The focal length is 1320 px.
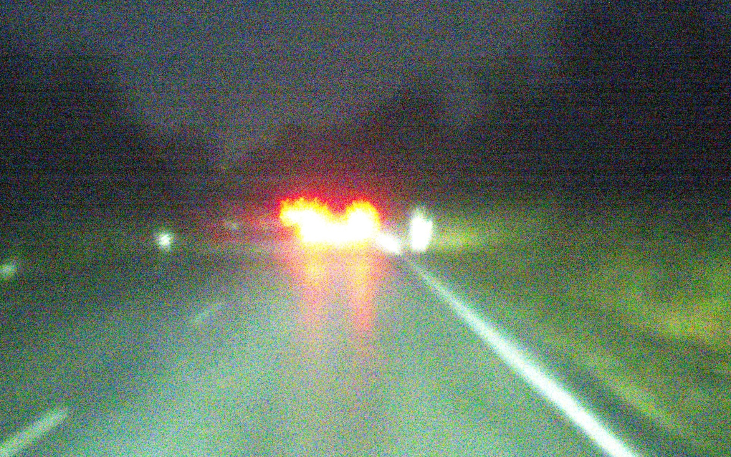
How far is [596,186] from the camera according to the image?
40.6m

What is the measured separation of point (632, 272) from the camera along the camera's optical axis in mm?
25758

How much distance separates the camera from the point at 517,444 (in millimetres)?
8416

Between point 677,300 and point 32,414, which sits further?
point 677,300

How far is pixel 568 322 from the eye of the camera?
17.2 m

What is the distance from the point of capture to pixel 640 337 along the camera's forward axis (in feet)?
50.1

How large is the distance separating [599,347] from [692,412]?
422 cm

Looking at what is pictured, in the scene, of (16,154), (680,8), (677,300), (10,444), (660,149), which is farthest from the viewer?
(16,154)

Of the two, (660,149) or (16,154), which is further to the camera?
(16,154)

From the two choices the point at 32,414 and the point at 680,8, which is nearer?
the point at 32,414

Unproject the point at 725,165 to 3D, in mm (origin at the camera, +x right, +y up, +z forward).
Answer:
(7635, 1320, 27918)

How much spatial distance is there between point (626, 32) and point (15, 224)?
19.7 meters

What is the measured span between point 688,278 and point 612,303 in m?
1.39

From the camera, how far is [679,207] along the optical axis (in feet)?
101

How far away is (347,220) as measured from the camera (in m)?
36.5

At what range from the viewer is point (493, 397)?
10516 millimetres

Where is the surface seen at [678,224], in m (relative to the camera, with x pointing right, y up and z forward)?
(6.64, 0.08, 27.93)

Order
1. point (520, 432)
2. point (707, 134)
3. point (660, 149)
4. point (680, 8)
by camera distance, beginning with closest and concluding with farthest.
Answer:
point (520, 432), point (707, 134), point (660, 149), point (680, 8)

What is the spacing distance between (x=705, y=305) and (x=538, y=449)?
11216 mm

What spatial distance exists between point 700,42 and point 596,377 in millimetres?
22736

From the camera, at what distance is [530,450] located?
8212 millimetres

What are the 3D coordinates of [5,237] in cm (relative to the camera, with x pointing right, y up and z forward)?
(-1049, -27, 3829)

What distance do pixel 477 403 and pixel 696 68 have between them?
2238cm
